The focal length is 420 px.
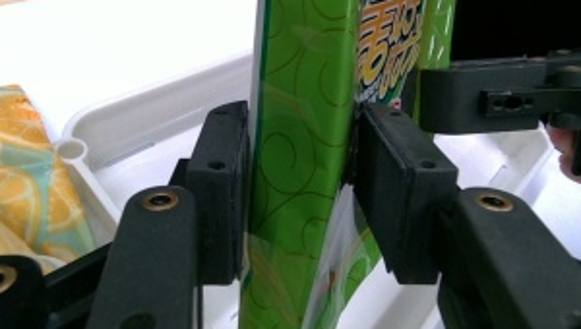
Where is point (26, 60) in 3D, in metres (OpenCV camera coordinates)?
(-0.191, -0.075, 0.291)

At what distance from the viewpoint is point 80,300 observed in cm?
6.7

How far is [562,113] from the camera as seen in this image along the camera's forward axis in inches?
5.60

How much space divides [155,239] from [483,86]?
0.406 feet

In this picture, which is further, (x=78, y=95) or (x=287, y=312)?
(x=78, y=95)

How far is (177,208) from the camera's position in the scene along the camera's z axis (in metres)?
0.069

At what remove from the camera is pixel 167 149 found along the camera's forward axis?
275mm

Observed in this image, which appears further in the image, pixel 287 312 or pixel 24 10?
pixel 24 10

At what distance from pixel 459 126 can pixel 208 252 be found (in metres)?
0.106

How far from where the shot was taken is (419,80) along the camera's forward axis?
6.05 inches

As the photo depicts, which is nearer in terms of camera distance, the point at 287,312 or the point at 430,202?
the point at 430,202

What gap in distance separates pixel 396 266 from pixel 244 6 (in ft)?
1.279

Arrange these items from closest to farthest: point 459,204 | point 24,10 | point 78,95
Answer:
1. point 459,204
2. point 78,95
3. point 24,10

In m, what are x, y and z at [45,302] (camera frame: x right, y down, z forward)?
(-0.036, 0.020, 0.061)

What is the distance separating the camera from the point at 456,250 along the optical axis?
0.074 m

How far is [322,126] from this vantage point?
0.275 ft

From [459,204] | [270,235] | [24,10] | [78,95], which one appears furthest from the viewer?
[24,10]

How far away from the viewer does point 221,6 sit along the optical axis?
1.344 ft

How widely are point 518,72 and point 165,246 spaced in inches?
5.20

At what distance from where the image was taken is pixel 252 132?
8.9cm

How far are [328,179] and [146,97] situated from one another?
0.205 meters

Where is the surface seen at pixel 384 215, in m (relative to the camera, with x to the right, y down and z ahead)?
(0.019, 0.011, 0.089)

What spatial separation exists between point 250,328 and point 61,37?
0.982ft
